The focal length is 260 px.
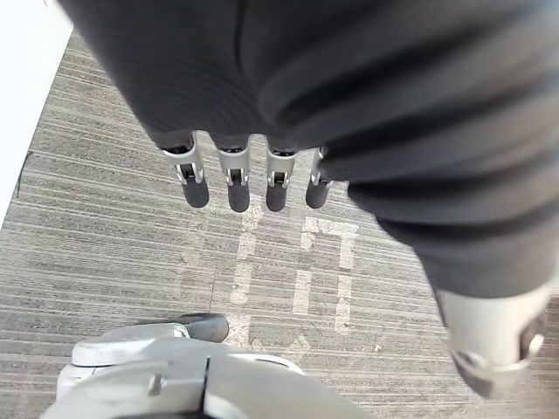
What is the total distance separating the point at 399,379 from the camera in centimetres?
71.8

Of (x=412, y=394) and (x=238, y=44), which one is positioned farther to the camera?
(x=412, y=394)

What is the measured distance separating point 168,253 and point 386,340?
2.014 ft

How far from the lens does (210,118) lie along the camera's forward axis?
0.09m

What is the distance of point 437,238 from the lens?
3.09 inches

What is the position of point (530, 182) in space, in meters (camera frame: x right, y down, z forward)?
(0.062, -0.009, 0.068)

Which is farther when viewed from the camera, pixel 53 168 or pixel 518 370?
pixel 53 168

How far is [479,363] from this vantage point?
0.11 m

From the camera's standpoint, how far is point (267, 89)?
7.4 centimetres

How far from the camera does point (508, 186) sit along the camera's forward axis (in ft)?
0.23

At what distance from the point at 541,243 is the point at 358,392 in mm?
741

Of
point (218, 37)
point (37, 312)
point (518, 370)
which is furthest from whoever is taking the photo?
point (37, 312)

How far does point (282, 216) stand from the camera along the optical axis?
750 millimetres

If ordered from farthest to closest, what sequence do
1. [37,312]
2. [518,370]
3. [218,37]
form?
[37,312] > [518,370] > [218,37]

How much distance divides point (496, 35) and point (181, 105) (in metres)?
0.08

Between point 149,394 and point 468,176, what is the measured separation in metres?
0.15

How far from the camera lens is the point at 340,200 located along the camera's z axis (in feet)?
2.72

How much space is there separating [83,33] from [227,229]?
2.091ft

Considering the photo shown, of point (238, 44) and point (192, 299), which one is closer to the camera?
point (238, 44)

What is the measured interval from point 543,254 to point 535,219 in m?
0.01

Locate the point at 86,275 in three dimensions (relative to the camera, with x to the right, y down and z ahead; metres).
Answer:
(-0.423, 0.120, 0.575)

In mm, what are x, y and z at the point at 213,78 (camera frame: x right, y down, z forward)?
(-20, -39, 75)

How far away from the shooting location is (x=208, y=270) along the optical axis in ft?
2.14
